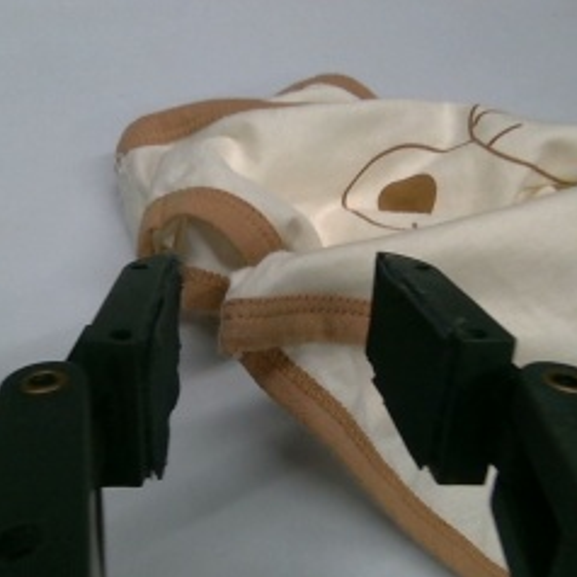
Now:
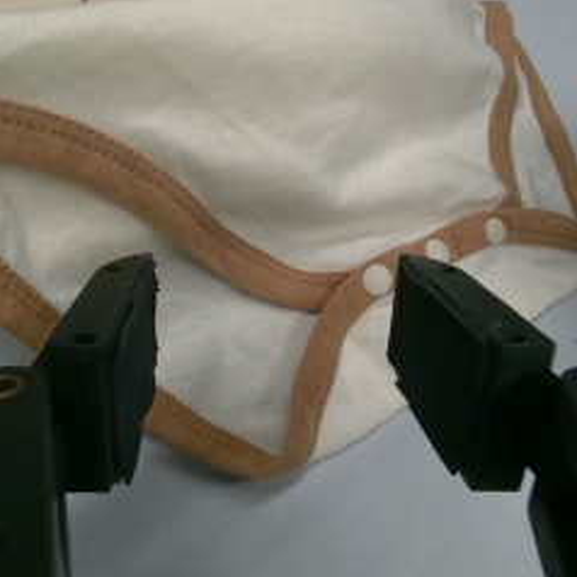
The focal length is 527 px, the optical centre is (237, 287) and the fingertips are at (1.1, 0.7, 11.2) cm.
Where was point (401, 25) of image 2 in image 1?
out of view
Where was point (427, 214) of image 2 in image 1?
out of view
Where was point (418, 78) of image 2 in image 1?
out of view
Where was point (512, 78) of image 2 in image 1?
out of view
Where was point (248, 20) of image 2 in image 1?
[553, 229]
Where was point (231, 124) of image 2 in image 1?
[525, 308]
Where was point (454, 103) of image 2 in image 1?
out of view
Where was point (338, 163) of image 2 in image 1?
out of view
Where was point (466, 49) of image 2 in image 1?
out of view
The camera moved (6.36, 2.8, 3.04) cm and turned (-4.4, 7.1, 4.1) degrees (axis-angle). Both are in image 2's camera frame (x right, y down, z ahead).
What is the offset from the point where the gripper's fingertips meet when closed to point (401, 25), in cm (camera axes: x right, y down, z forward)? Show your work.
Match in image 1: out of view, so can't triangulate
Depth ≈ 15.0 cm
Right of the camera = (x − centre x) × depth ÷ focal length = (401 − 237) × 15.0 ÷ 527 = 4.7 cm
Down from the camera = (y − centre y) × depth ÷ focal length = (25 − 287) × 15.0 ÷ 527 = -7.5 cm
From the fingertips = (right, down, depth) − fingertips = (4.7, -7.5, 15.0) − (1.1, 0.7, 11.2) = (3.6, -8.2, 3.8) cm
Would the fingertips close on that exact spot? no
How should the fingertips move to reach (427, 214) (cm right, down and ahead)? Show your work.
Match in image 1: out of view, so can't triangulate
Depth ≈ 17.3 cm
Right of the camera = (x − centre x) × depth ÷ focal length = (427 − 237) × 17.3 ÷ 527 = 6.2 cm
Down from the camera = (y − centre y) × depth ÷ focal length = (214 − 287) × 17.3 ÷ 527 = -2.4 cm
From the fingertips = (right, down, depth) − fingertips = (6.2, -2.4, 17.3) − (1.1, 0.7, 11.2) = (5.1, -3.1, 6.1) cm
Would the fingertips close on that exact spot? no
